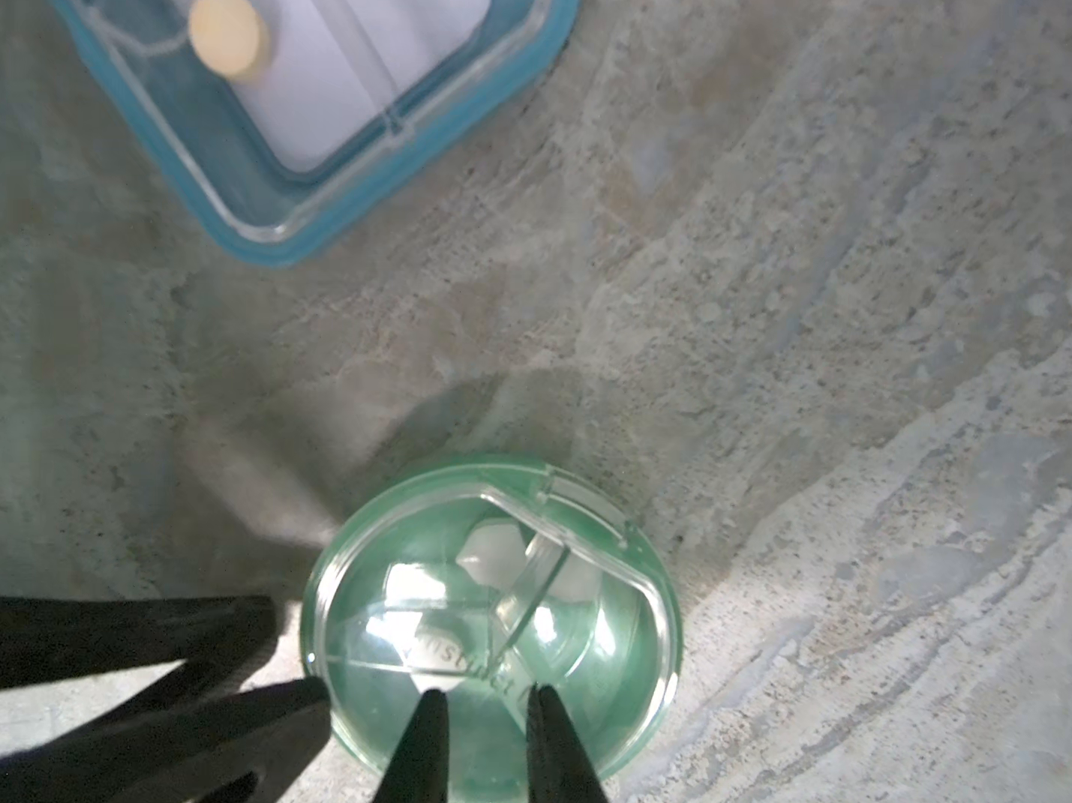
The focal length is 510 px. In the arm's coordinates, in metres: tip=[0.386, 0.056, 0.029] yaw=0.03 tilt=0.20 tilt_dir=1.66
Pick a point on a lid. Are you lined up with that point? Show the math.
Lid: at (489, 584)
Where the gripper would land: (477, 663)
Offset right in the image ≈ 0.003 m
Offset up in the image ≈ 0.017 m
Image right, in the arm's axes = (cos(yaw), sin(yaw)) = (cos(0.03), sin(0.03)) = (1.000, 0.030)
Image up, in the arm's axes = (-sin(yaw), cos(yaw)) = (-0.030, 1.000)
Move = offset right · image right + offset up · image up = 0.003 · (1.000, 0.030) + 0.017 · (-0.030, 1.000) = (0.002, 0.017) m
Goal = tip + move = (0.386, 0.056) + (0.002, 0.017) = (0.388, 0.073) m
Length of the move = √(0.002² + 0.017²) = 0.017 m
Lined up (within 0.02 m)? 0.017 < 0.02, so yes
